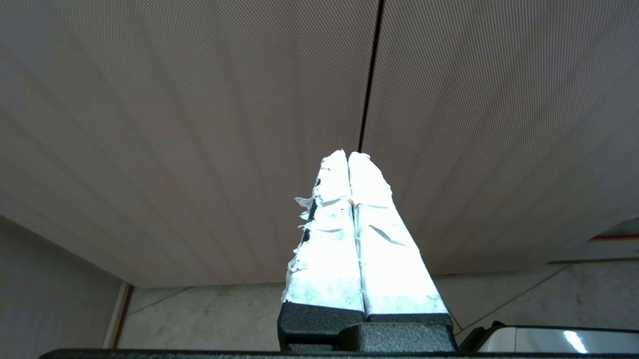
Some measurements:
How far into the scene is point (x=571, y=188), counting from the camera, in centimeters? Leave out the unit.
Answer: 38.4
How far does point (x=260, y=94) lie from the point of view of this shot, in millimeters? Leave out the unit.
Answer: 236
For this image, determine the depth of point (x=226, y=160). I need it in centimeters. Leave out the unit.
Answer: 30.4
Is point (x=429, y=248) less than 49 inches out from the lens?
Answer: yes
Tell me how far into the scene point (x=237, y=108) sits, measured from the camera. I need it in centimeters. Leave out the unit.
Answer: 24.8
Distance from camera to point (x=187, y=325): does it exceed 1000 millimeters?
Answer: no
